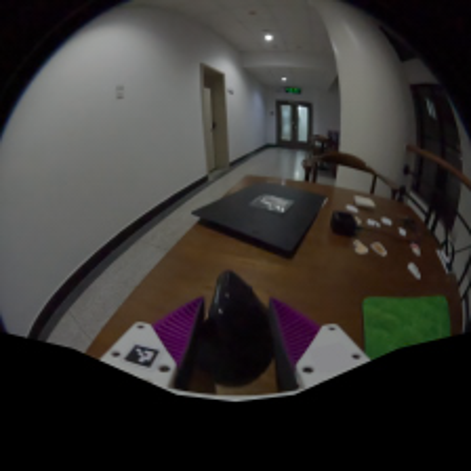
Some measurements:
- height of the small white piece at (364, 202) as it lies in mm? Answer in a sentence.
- I'd say 17 mm.
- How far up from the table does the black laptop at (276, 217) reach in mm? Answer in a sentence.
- I'd say 17 mm.
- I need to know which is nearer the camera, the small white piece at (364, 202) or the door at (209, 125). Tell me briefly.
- Looks like the small white piece.
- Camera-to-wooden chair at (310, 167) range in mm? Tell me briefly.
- 855 mm.
